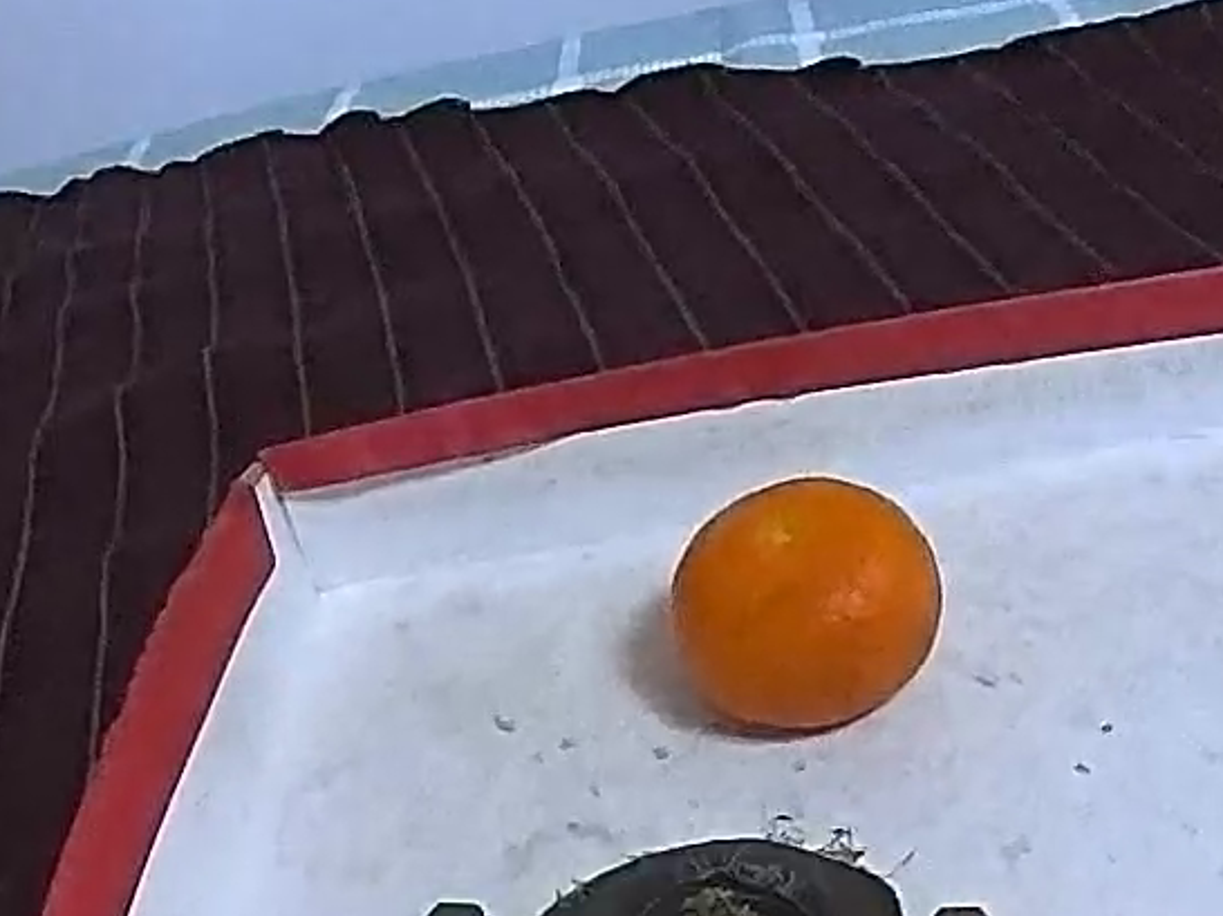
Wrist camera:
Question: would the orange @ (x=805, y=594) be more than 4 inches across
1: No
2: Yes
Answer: 1

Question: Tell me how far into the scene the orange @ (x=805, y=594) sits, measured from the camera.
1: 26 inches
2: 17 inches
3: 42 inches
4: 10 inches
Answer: 4

